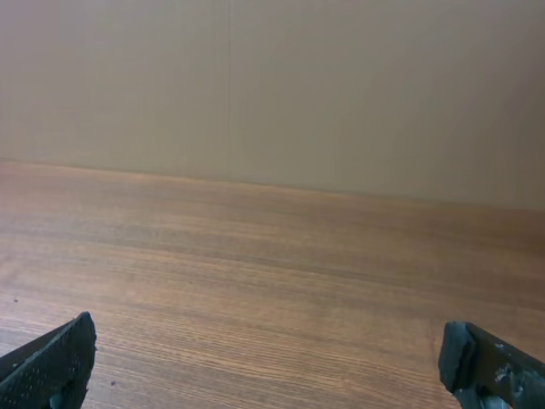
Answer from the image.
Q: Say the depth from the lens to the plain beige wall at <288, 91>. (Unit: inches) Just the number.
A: 22.6
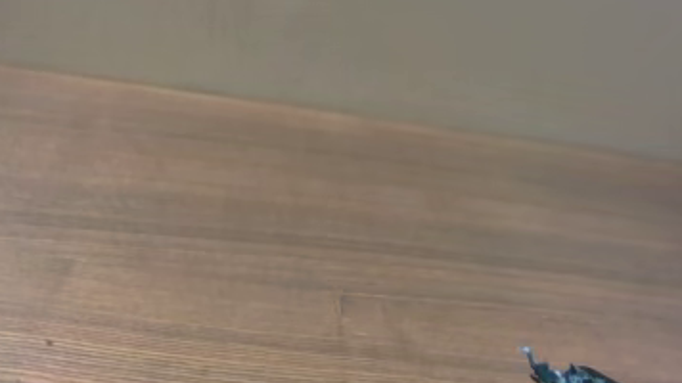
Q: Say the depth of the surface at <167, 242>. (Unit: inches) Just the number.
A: 15.4
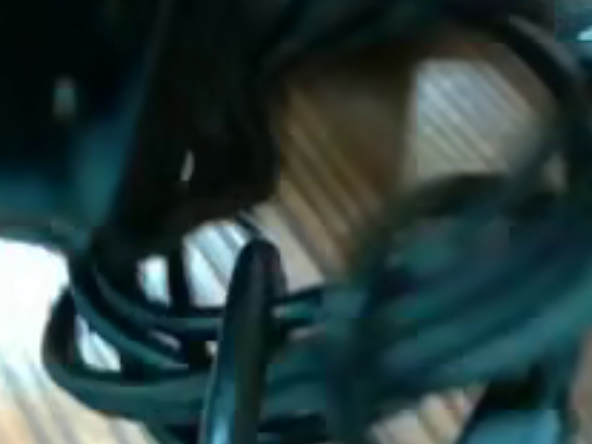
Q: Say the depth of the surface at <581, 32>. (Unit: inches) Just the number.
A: 7.7
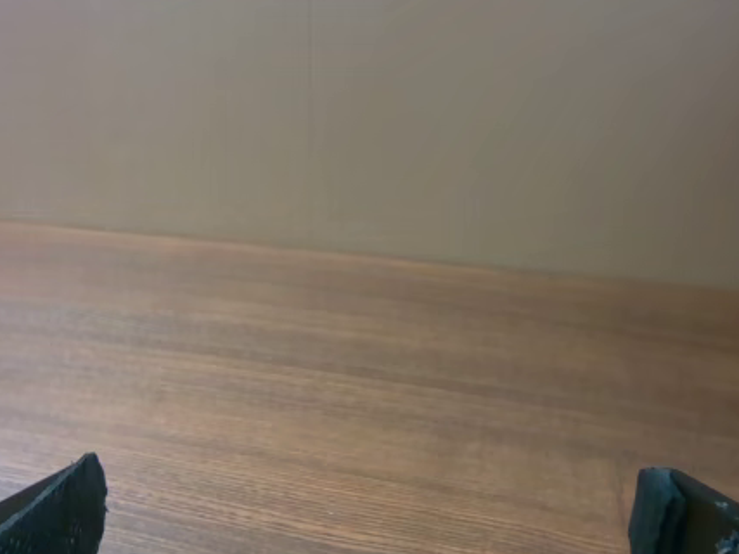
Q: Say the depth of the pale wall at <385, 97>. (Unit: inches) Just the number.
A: 22.6
